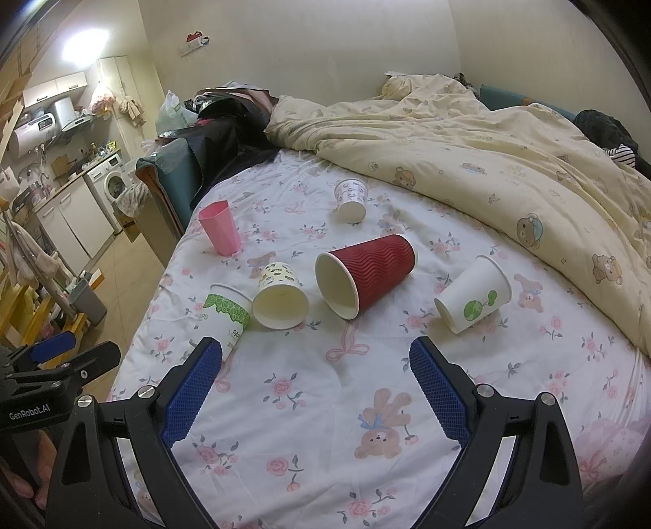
<question>Determine whether the small white cup at (351, 200) or the white globe-print cup at (474, 294) is closer to the camera.</question>
<answer>the white globe-print cup</answer>
<question>Taking the surface at (296, 429) as the reference, how far behind it is the red ribbed cup at (366, 274) in depth? A rough figure will do.</question>
<answer>approx. 6 cm</answer>
<question>Give me the range from the camera to the surface at (149, 86). A rough figure will do.</question>
<answer>approx. 213 cm</answer>
<question>How much distance separates the camera from the cream quilt at (488, 162)? A rough figure will do.</question>
<answer>approx. 41 cm</answer>
<question>Range to the surface at (411, 402)? A rough figure will do.</question>
<answer>approx. 22 cm</answer>
<question>Depth reading at the surface at (267, 117)? A rough figure will do.</question>
<answer>approx. 106 cm</answer>
<question>I need to know if the surface at (452, 306) is closer than 10 cm to the camera. (Y/N)</question>
<answer>N</answer>
